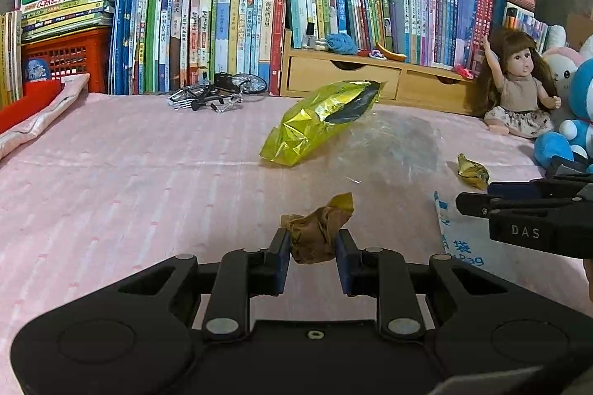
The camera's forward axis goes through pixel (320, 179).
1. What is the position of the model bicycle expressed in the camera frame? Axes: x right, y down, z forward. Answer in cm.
(-17.0, -12.2, 51.7)
